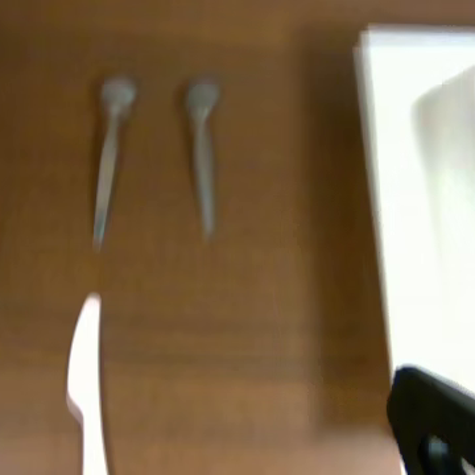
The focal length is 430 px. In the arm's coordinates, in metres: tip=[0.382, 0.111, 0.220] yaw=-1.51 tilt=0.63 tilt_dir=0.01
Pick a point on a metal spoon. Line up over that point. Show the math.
Metal spoon: pixel (119, 87)
Going straight down, the gripper lands at: (175, 335)
Error right in the image ≈ -0.049 m
Error up in the image ≈ 0.195 m
Image right, in the arm's axes = (cos(yaw), sin(yaw)) = (cos(-1.51), sin(-1.51)) = (0.061, -0.998)
Image up, in the arm's axes = (-sin(yaw), cos(yaw)) = (0.998, 0.061)
Move = error right · image right + error up · image up = -0.049 · (0.061, -0.998) + 0.195 · (0.998, 0.061) = (0.192, 0.061) m
Target = tip + move = (0.382, 0.111) + (0.192, 0.061) = (0.574, 0.172) m
Distance to move = √(0.192² + 0.061²) = 0.201 m
Lined up before moving (within 0.02 m)? 0.201 ≥ 0.02, so no
